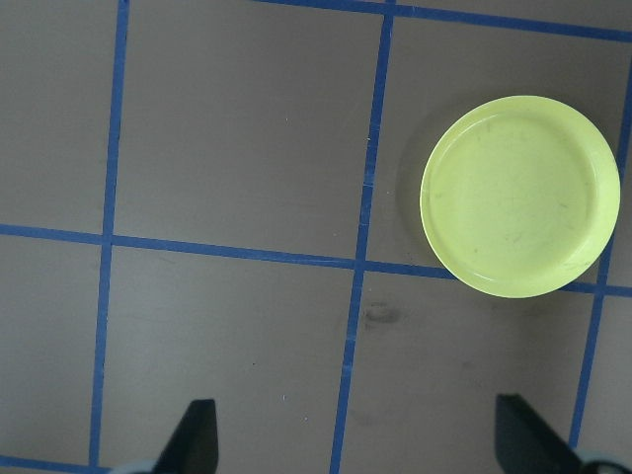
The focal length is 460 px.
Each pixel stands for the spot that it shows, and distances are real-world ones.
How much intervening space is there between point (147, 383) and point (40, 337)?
0.114 m

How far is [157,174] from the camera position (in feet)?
1.416

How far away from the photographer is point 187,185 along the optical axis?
1.420 ft

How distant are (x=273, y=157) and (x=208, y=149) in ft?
0.199

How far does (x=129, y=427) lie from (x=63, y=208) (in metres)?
0.226

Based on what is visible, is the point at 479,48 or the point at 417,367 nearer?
the point at 479,48

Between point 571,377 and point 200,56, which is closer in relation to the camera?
point 200,56

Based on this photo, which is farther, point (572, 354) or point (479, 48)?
point (572, 354)

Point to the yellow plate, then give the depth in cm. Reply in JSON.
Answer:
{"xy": [520, 196], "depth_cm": 43.3}

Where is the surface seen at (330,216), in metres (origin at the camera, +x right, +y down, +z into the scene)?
(0.010, -0.019, 0.436)

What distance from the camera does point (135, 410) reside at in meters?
0.456

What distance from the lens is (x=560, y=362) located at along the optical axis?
45.3 cm

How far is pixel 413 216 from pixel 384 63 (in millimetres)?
145

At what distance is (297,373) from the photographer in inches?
17.82

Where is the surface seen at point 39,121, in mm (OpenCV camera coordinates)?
(-262, -107, 426)

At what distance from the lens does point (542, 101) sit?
41.3 centimetres

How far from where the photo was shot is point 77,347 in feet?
1.472

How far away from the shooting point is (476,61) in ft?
1.386
